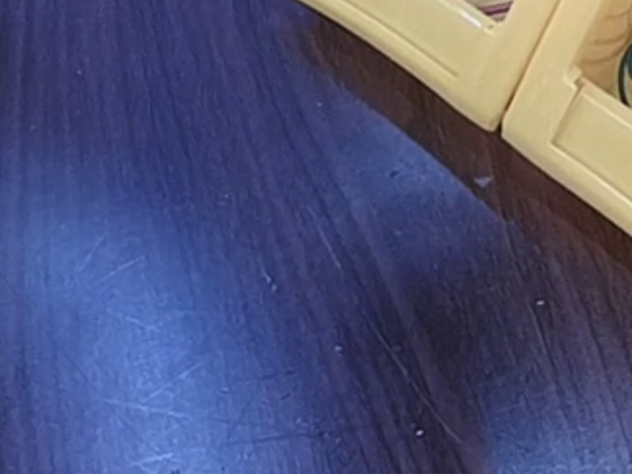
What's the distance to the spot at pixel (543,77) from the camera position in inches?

Close to 6.4 in.

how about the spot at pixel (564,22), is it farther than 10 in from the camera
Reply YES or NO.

NO

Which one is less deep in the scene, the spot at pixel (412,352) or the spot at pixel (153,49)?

the spot at pixel (412,352)

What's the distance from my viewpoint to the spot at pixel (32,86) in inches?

It's 10.7 in away.

